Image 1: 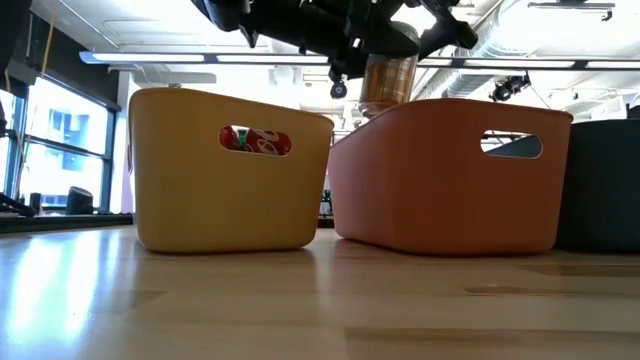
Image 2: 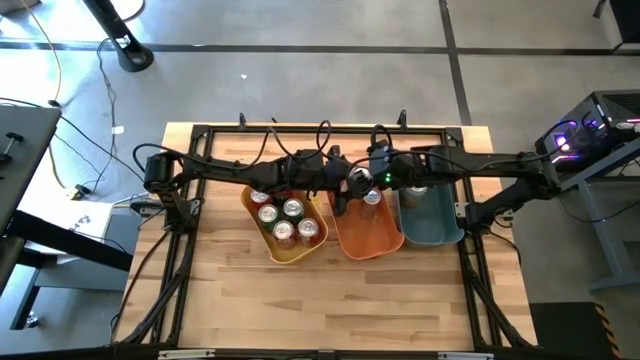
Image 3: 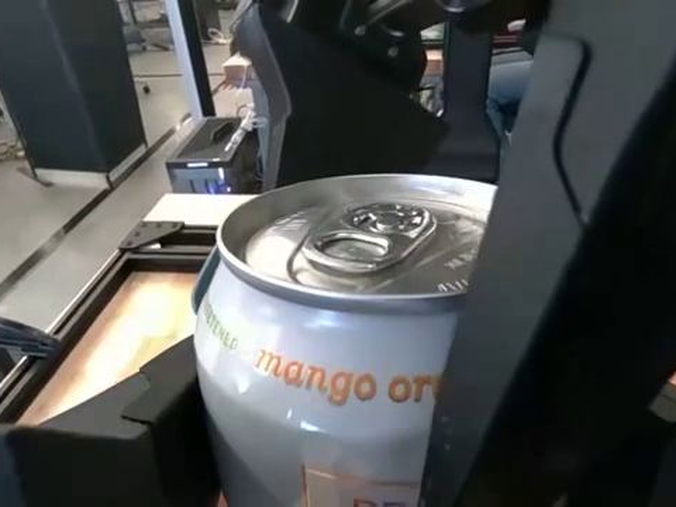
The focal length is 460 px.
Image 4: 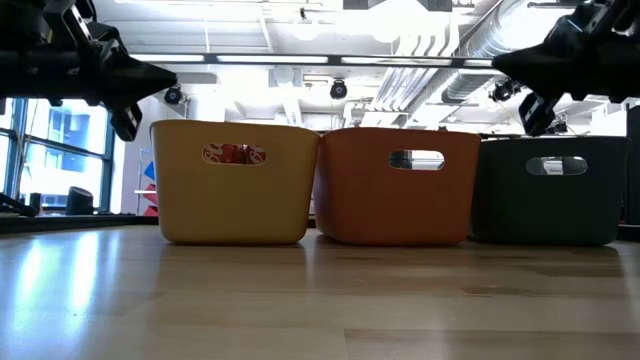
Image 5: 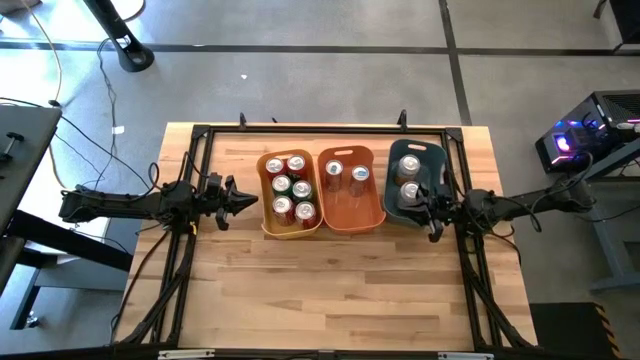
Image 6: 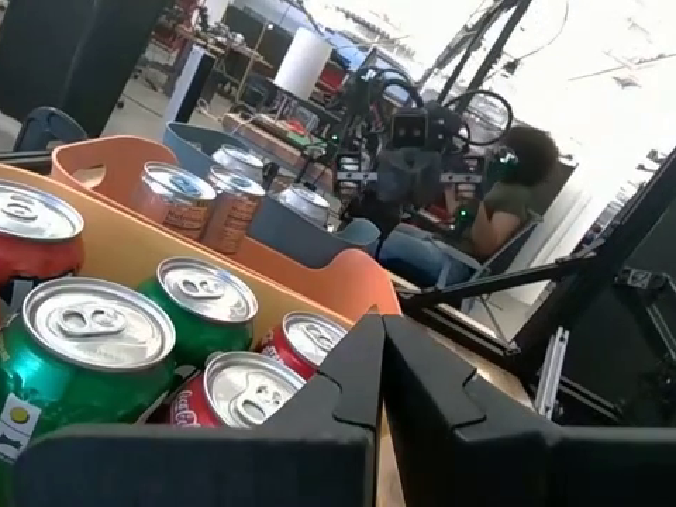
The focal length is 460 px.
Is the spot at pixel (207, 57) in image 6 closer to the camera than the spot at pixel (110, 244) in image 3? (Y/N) N
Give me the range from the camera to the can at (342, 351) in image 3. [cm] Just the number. 5.6
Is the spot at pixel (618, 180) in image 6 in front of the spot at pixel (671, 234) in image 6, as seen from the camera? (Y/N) N
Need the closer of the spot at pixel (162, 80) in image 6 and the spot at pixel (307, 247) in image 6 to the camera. spot at pixel (307, 247) in image 6
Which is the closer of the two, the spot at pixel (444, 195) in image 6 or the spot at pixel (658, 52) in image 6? spot at pixel (444, 195) in image 6
